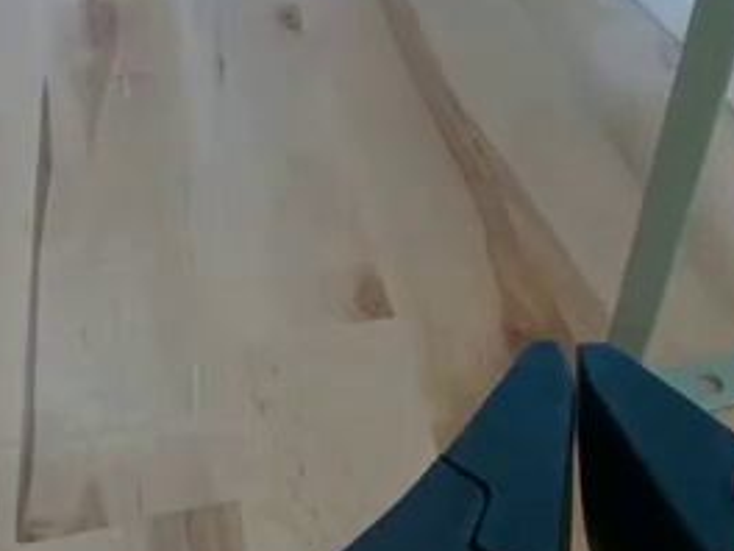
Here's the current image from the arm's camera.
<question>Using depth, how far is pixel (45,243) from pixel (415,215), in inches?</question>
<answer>4.0 inches</answer>
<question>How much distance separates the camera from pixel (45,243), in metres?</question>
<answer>0.257 metres</answer>
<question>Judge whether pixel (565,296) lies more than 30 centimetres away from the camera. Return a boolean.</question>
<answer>false</answer>
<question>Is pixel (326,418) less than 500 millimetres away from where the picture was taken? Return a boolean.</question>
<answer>true</answer>
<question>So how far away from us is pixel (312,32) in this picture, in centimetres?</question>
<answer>34.0 centimetres</answer>
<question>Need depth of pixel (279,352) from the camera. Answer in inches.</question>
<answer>9.1 inches</answer>
